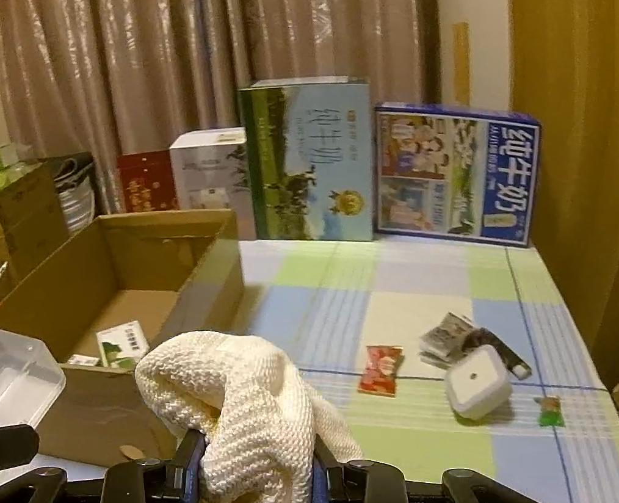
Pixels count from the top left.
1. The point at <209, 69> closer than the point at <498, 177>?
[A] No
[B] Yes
[A]
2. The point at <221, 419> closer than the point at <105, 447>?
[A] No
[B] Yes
[B]
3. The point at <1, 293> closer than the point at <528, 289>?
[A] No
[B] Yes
[A]
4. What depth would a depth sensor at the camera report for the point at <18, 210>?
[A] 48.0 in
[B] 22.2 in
[A]
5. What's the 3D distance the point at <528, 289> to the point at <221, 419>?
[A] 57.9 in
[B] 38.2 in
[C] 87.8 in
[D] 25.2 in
[D]
